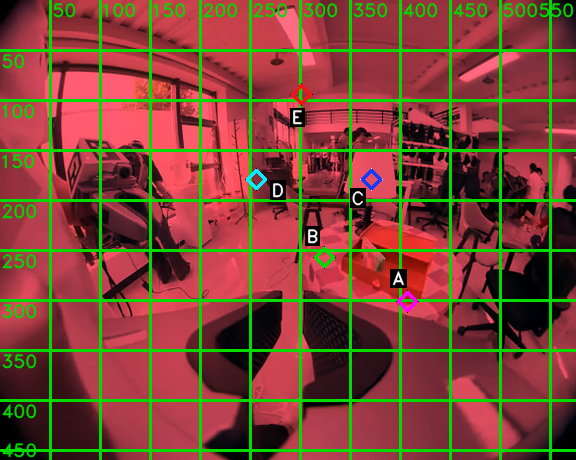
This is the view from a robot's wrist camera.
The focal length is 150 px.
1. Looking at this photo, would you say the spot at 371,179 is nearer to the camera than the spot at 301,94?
Yes.
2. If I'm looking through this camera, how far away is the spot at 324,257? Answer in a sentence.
I'd say 0.53m.
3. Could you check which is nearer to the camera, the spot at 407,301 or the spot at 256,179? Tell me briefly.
The spot at 407,301.
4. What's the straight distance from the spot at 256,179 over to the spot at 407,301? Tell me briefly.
Looks like 3.08m.
